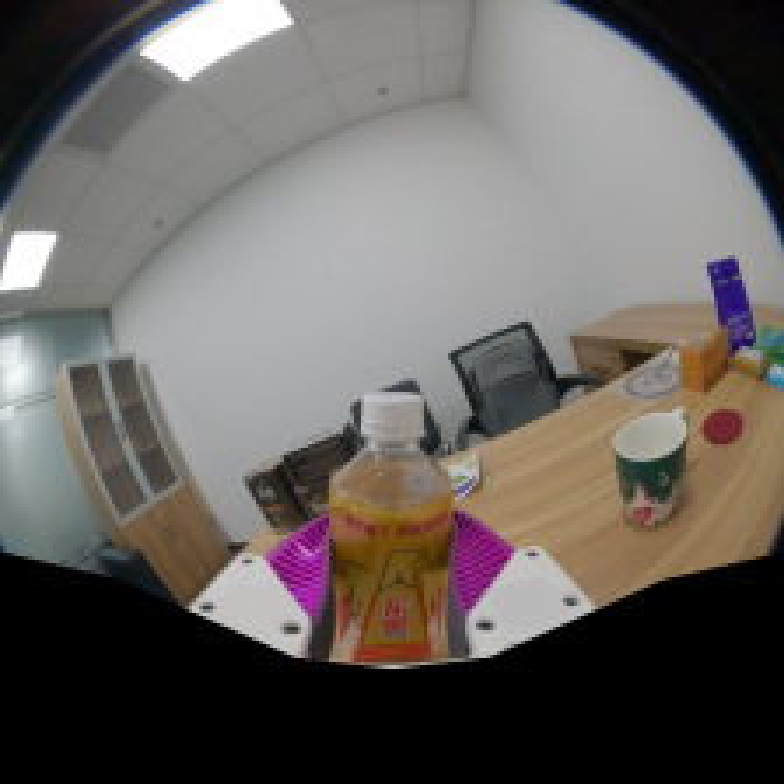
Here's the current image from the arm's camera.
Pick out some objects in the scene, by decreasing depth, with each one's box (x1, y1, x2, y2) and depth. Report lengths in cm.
- black office chair: [448, 322, 602, 452]; 114.2 cm
- wooden cabinet: [574, 343, 623, 382]; 101.5 cm
- dark cardboard box: [245, 458, 304, 532]; 54.5 cm
- dark cardboard box: [294, 480, 329, 522]; 52.5 cm
- dark cardboard box: [284, 430, 357, 486]; 51.2 cm

